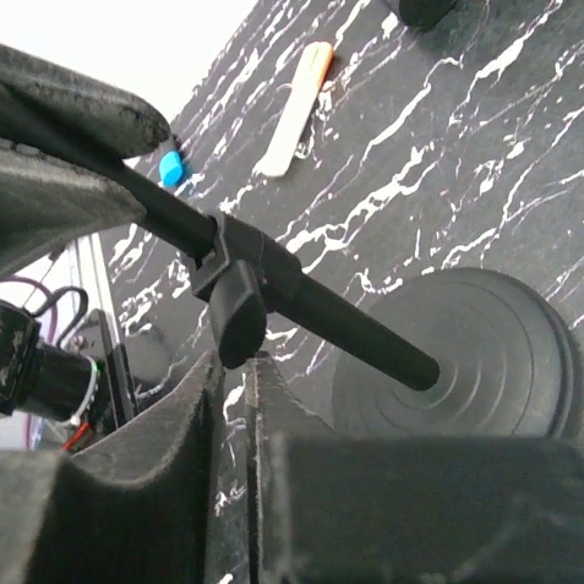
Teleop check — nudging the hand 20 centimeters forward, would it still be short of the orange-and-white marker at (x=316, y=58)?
Yes.

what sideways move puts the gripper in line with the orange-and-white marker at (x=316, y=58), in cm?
5.6 to the right

